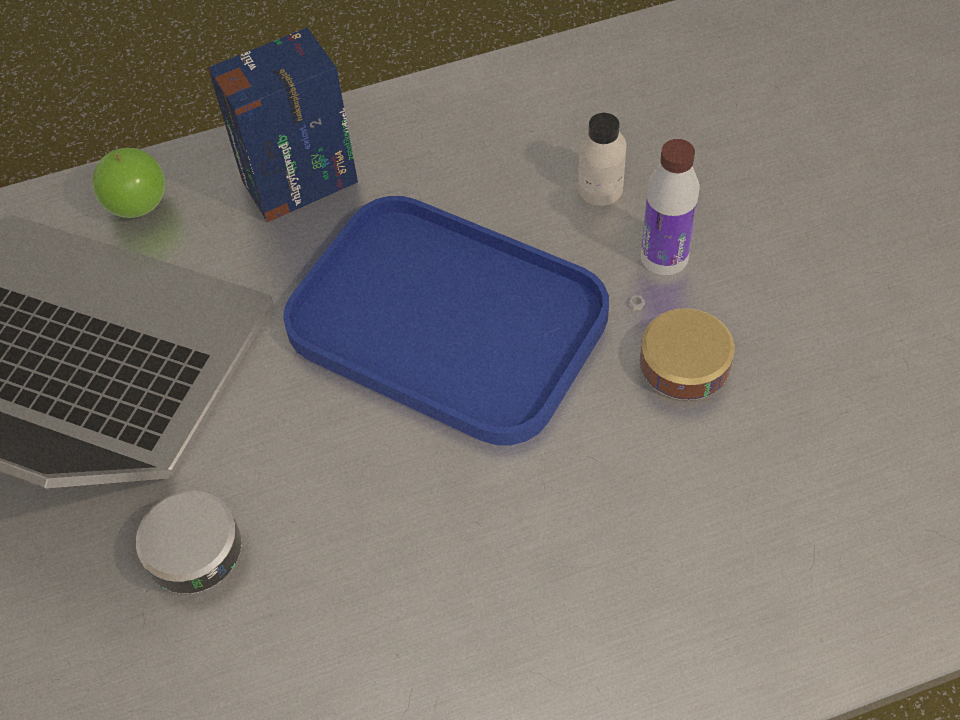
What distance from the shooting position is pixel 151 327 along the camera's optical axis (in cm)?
120.5

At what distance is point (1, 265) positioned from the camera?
1256 mm

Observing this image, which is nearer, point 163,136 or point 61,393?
point 61,393

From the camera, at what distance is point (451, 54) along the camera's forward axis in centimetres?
268.3

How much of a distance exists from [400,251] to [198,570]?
0.392 metres

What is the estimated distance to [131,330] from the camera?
3.946 ft

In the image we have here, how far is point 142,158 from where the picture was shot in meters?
1.262

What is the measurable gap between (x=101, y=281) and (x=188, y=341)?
0.123m

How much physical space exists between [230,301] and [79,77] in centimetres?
169.6

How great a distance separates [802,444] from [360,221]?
48.9cm

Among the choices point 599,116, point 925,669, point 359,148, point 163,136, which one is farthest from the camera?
point 163,136

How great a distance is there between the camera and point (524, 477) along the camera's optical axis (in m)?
1.110

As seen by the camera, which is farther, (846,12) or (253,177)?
(846,12)

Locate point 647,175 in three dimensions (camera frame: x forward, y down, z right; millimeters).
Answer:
(1301, -193, 176)

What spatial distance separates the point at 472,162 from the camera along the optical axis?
4.335 ft

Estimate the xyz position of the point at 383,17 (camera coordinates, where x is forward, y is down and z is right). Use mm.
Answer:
(2757, -762, -215)

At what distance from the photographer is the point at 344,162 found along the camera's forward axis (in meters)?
1.279
